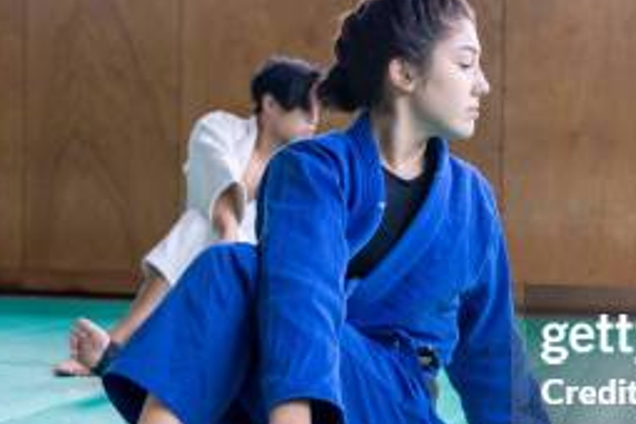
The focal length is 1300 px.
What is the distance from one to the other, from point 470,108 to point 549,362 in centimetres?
259

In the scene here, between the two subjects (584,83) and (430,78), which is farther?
(584,83)

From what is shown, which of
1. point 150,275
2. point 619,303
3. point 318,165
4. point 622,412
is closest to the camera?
point 318,165

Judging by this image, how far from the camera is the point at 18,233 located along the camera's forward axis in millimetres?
7364

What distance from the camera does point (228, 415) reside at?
6.29 feet

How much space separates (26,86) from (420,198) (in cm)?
557

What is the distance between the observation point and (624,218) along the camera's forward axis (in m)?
6.34

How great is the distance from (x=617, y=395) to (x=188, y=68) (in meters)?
3.82

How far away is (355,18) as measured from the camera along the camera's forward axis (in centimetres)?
220

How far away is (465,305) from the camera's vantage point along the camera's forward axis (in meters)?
2.37

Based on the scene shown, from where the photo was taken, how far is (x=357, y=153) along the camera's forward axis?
2068mm

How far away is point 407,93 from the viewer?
2.12 metres

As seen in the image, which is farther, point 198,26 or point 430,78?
point 198,26

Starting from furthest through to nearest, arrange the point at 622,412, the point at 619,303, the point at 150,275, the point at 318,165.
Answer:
the point at 619,303 > the point at 150,275 > the point at 622,412 > the point at 318,165

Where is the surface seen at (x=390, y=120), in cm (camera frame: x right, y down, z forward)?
(12, -15, 214)

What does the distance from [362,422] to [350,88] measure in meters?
0.56

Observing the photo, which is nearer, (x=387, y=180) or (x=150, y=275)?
(x=387, y=180)

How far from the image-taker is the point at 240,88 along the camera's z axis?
274 inches

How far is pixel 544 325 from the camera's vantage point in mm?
5679

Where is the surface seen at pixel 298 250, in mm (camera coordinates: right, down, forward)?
(-28, 56, 1878)

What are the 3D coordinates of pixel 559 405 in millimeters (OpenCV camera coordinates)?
(682, 545, 3646)

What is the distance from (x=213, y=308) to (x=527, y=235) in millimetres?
4805

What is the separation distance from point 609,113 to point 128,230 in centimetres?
266
